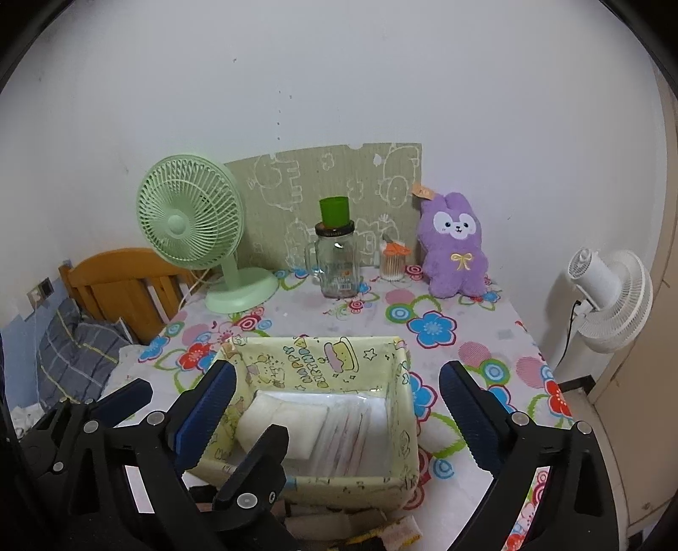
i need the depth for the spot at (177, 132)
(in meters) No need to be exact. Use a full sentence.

Relative to the camera, the spot at (177, 132) sits at a depth of 0.47 meters.

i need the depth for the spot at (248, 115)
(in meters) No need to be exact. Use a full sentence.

Relative to the camera, the spot at (248, 115) sits at a depth of 0.46 meters.

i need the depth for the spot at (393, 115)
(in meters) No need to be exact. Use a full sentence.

Relative to the camera, the spot at (393, 115) sits at a depth of 0.44 meters.

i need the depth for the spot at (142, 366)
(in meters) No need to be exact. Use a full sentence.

Relative to the camera, the spot at (142, 366) sits at a depth of 0.37 meters.

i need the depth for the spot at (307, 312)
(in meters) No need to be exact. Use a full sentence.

Relative to the camera, the spot at (307, 312) sits at a depth of 0.48 meters.

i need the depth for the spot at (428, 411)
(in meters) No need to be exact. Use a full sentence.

Relative to the camera, the spot at (428, 411) sits at a depth of 0.28 meters.

